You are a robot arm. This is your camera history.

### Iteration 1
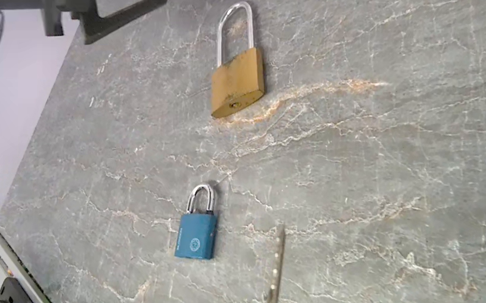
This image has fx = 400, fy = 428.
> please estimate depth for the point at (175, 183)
39.7 cm
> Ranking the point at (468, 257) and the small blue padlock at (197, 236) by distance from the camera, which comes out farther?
the small blue padlock at (197, 236)

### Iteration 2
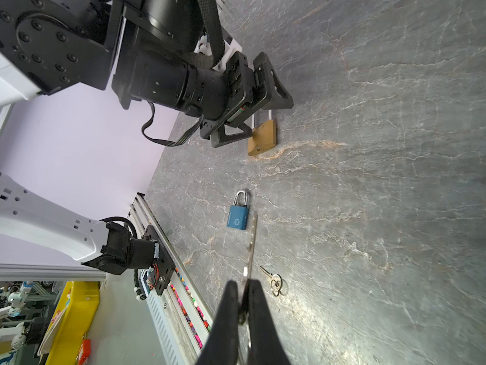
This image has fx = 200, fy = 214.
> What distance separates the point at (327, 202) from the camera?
25.4 cm
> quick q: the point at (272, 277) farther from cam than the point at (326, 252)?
yes
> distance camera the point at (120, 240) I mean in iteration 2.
42.5 cm
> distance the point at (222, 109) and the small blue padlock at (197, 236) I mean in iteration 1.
10.8 cm
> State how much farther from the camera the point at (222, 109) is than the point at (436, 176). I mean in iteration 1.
12.8 cm
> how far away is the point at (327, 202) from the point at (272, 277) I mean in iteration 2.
11.8 cm
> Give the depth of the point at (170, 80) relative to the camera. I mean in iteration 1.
46.1 cm
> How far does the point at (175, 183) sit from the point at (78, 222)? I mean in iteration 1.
17.6 cm
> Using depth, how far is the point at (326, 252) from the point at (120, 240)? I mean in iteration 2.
39.8 cm
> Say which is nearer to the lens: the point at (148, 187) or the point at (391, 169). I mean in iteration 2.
the point at (391, 169)
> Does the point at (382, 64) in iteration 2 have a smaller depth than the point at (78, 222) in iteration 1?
yes
